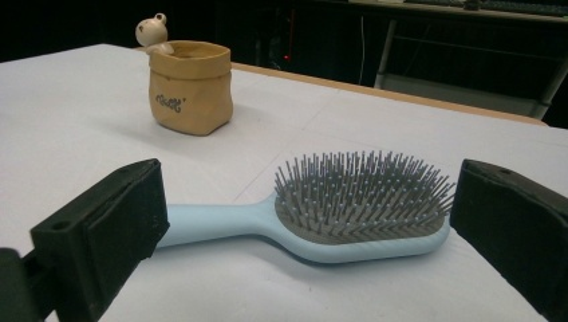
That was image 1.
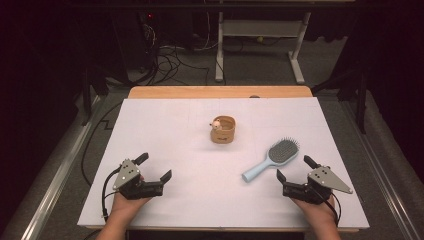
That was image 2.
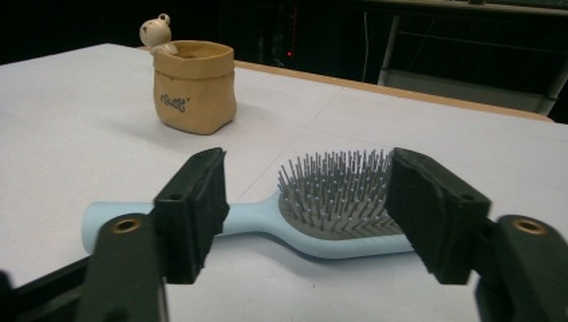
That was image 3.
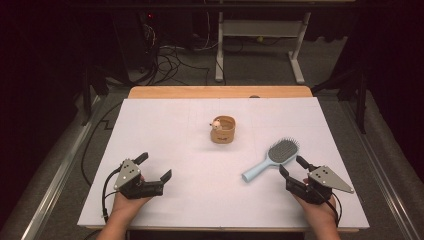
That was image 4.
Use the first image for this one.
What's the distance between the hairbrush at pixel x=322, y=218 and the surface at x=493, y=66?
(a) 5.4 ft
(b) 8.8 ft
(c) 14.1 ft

a

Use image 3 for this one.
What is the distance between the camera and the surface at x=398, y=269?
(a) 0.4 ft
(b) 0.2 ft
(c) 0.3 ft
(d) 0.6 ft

d

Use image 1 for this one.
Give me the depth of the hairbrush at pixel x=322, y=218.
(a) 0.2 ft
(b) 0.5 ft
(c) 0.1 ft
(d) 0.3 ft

b

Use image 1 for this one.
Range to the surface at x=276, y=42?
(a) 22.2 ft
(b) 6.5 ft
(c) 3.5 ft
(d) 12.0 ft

b

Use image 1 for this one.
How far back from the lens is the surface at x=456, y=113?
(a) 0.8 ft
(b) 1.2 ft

b

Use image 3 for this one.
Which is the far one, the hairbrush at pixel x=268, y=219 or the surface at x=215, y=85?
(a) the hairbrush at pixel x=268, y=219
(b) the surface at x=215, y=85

b

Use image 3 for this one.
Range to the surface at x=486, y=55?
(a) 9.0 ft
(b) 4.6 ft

b

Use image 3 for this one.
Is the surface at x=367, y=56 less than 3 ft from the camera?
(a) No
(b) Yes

a

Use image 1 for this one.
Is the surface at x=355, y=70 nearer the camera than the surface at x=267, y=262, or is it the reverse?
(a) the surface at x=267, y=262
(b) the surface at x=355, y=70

a

